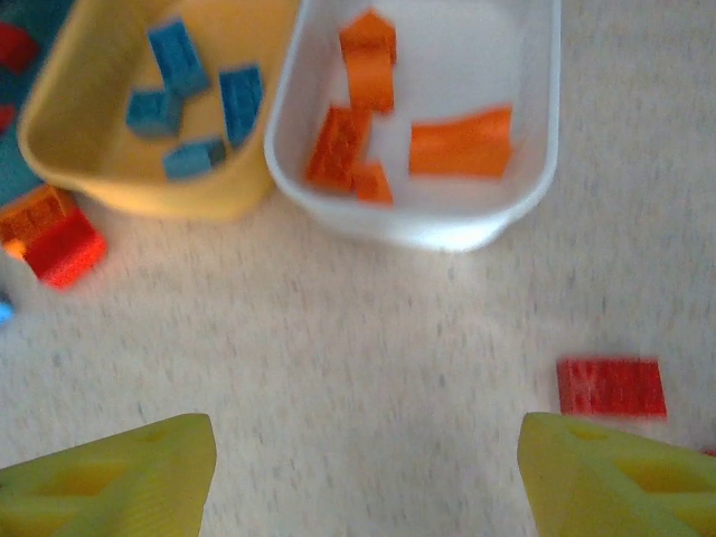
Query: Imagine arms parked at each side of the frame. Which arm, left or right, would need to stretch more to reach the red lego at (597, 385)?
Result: left
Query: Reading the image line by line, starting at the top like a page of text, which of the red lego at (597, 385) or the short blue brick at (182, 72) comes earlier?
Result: the short blue brick
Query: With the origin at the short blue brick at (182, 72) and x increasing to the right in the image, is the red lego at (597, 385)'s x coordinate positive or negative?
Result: positive
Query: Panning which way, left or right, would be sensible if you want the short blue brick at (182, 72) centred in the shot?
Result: left
